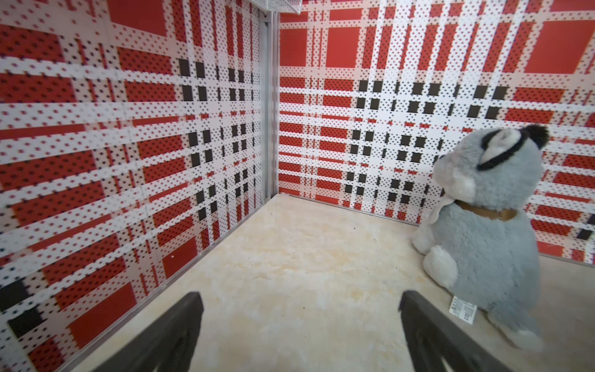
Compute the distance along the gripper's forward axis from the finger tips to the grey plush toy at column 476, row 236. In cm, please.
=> 15.8 cm
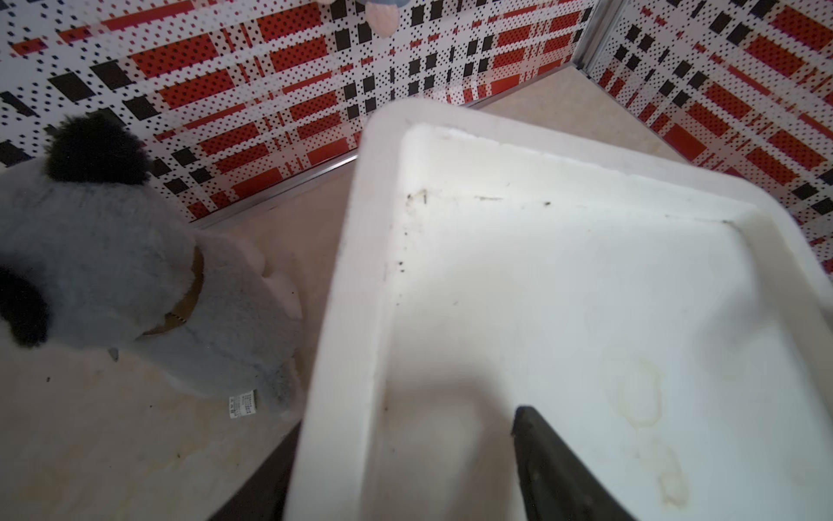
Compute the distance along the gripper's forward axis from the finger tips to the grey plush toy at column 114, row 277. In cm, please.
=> 8.9 cm
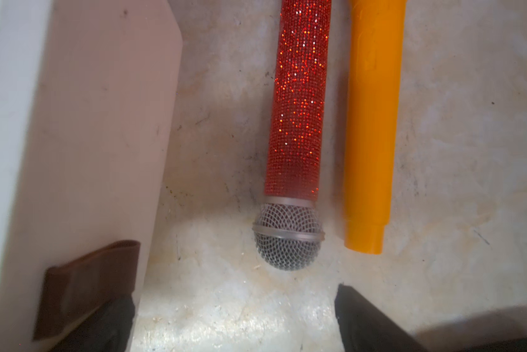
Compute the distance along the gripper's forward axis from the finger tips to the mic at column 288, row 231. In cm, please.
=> 4.8 cm
